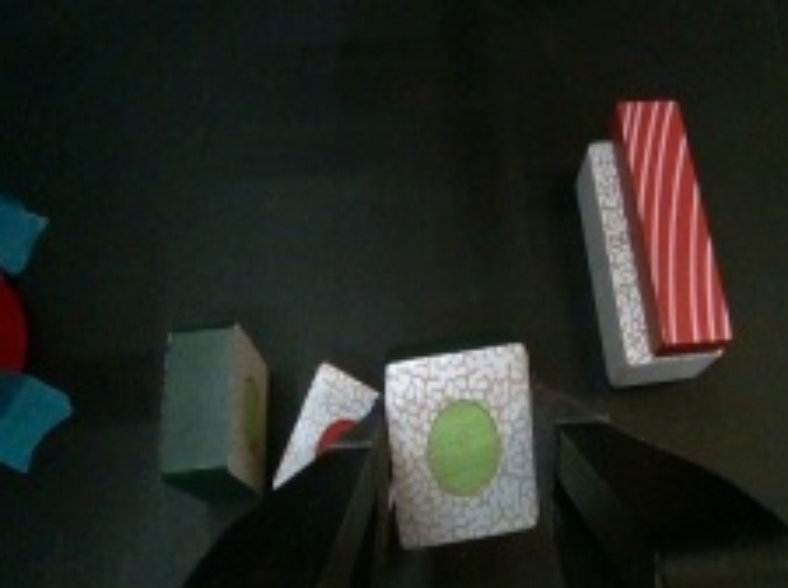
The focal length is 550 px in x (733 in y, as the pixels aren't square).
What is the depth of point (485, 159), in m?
0.23
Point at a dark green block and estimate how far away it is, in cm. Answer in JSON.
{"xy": [211, 411], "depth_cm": 16.2}
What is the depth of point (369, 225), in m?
0.22
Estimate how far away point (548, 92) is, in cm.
23.9
